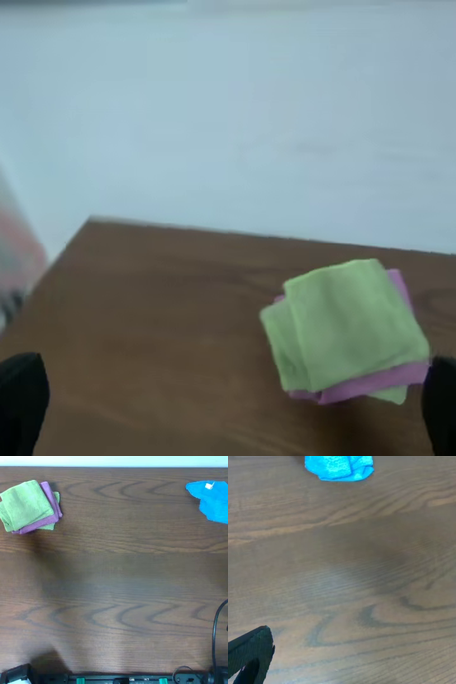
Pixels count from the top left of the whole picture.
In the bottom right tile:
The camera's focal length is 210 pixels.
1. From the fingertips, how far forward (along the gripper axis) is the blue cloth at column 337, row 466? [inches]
about 16.7 inches
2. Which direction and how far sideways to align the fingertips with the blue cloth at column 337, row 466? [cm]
left by 7.2 centimeters
